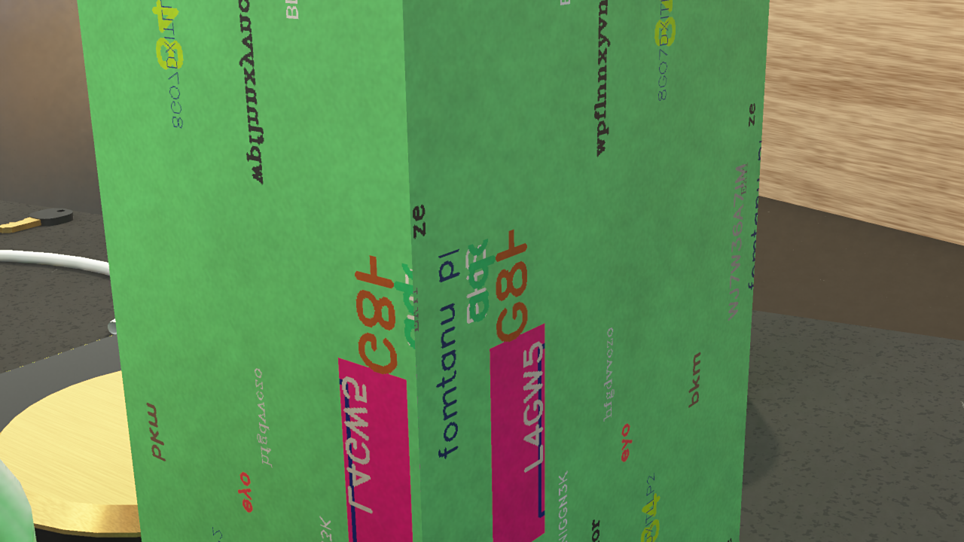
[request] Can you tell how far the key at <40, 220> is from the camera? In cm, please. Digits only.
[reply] 57.1
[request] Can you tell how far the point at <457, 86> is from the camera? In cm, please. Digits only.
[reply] 14.3
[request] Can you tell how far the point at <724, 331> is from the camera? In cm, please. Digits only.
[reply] 21.2
